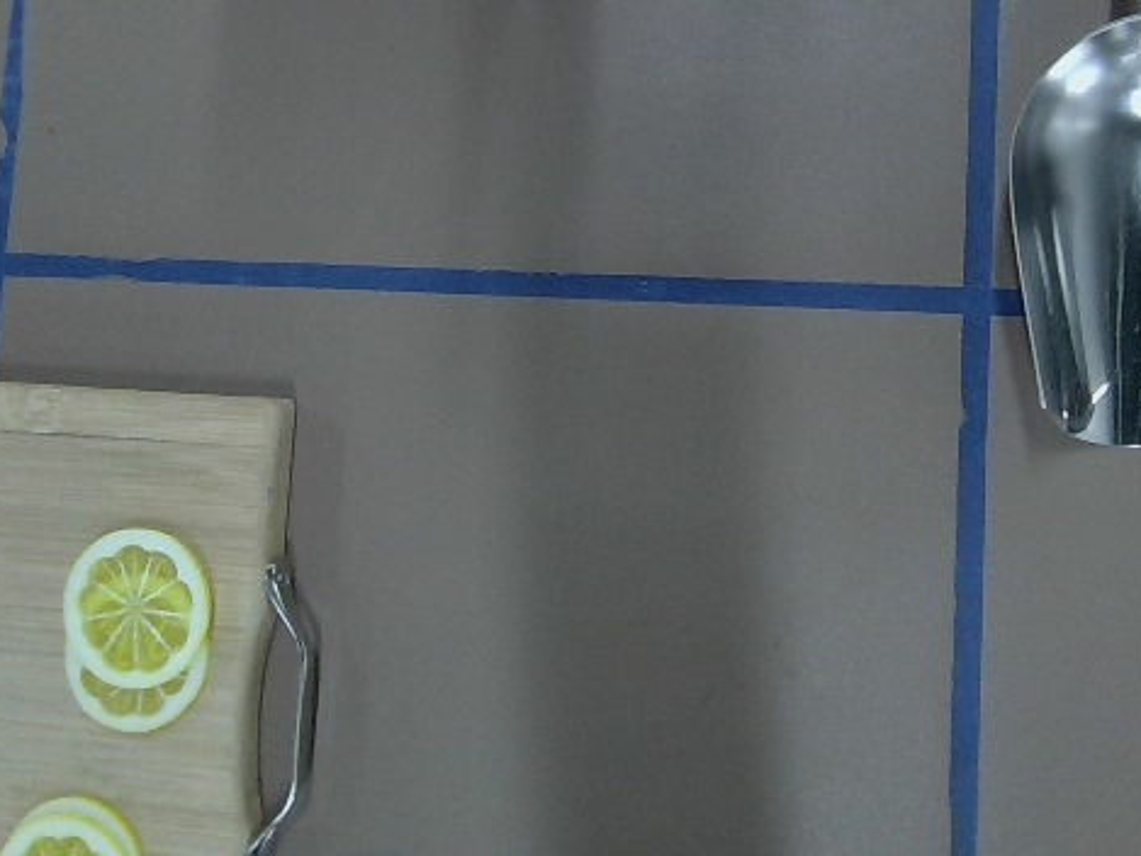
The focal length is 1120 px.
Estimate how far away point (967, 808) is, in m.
0.40
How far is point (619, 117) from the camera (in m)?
0.44
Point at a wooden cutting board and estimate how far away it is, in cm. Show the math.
Position in the image: (40, 468)
Opposite edges: (57, 793), (81, 390)
Size in pixels = sqrt((81 - 57)^2 + (793 - 390)^2) = 404 px
True size ≈ 15.3 cm
Depth = focal length * true size / size in pixels = 1120 * 15.3 / 404 = 42.4 cm
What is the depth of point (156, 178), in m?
0.47
